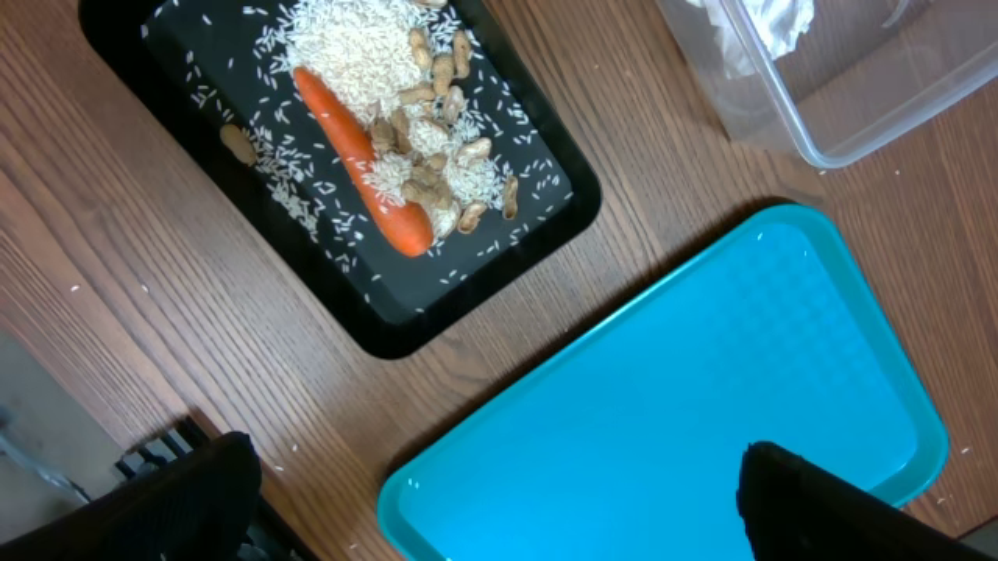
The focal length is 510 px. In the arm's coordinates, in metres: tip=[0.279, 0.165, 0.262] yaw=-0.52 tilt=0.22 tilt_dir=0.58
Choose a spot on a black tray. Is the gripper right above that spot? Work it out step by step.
Black tray: pixel (390, 321)
Where the gripper would land: (460, 232)
Gap right in the image ≈ -0.051 m
Gap up in the image ≈ -0.066 m
Image right, in the arm's axes = (cos(yaw), sin(yaw)) = (cos(-0.52), sin(-0.52)) = (0.868, -0.497)
Image up, in the arm's axes = (-sin(yaw), cos(yaw)) = (0.497, 0.868)
Move = gap right * image right + gap up * image up = -0.051 * (0.868, -0.497) + (-0.066) * (0.497, 0.868) = (-0.077, -0.032) m
Goal = tip + move = (0.279, 0.165) + (-0.077, -0.032) = (0.202, 0.133) m
Distance to move = sqrt((-0.077)^2 + (-0.032)^2) = 0.083 m
Lined up (within 0.02 m)? 0.083 >= 0.02, so no
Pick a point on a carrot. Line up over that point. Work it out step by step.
Carrot: pixel (403, 223)
Where the gripper would land: (460, 232)
Gap right in the image ≈ -0.038 m
Gap up in the image ≈ 0.010 m
Image right, in the arm's axes = (cos(yaw), sin(yaw)) = (cos(-0.52), sin(-0.52)) = (0.868, -0.497)
Image up, in the arm's axes = (-sin(yaw), cos(yaw)) = (0.497, 0.868)
Move = gap right * image right + gap up * image up = -0.038 * (0.868, -0.497) + 0.010 * (0.497, 0.868) = (-0.028, 0.028) m
Goal = tip + move = (0.279, 0.165) + (-0.028, 0.028) = (0.251, 0.193) m
Distance to move = sqrt((-0.028)^2 + 0.028^2) = 0.040 m
Already lined up (within 0.02 m)? 0.040 >= 0.02, so no
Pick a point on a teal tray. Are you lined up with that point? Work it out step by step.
Teal tray: pixel (750, 356)
Where the gripper would land: (460, 232)
Gap right in the image ≈ 0.228 m
Gap up in the image ≈ -0.100 m
Image right, in the arm's axes = (cos(yaw), sin(yaw)) = (cos(-0.52), sin(-0.52)) = (0.868, -0.497)
Image up, in the arm's axes = (-sin(yaw), cos(yaw)) = (0.497, 0.868)
Move = gap right * image right + gap up * image up = 0.228 * (0.868, -0.497) + (-0.100) * (0.497, 0.868) = (0.148, -0.200) m
Goal = tip + move = (0.279, 0.165) + (0.148, -0.200) = (0.427, -0.035) m
Distance to move = sqrt(0.148^2 + (-0.200)^2) = 0.249 m
Lined up (within 0.02 m)? 0.249 >= 0.02, so no
